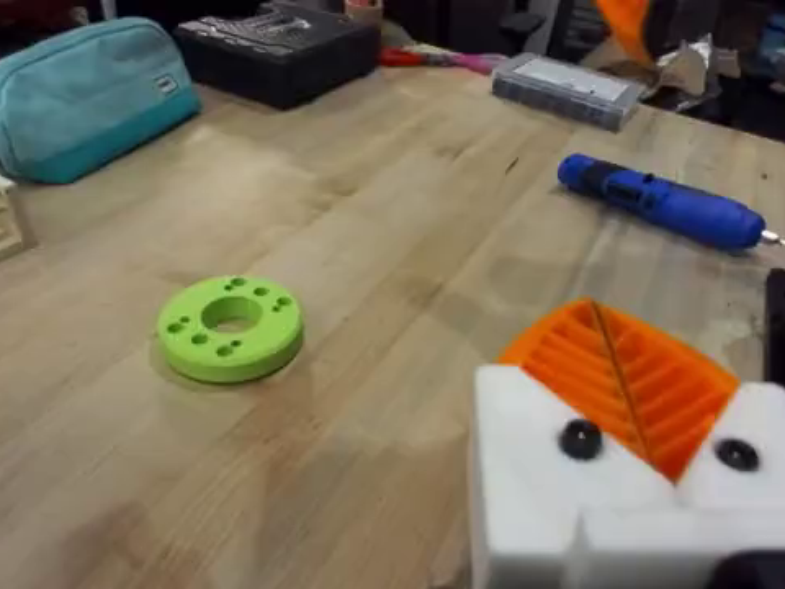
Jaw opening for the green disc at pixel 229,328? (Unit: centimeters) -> 8.6
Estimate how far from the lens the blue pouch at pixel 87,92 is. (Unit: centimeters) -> 53.0
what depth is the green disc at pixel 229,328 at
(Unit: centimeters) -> 40.2
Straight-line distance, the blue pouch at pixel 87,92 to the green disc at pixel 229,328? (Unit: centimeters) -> 29.7
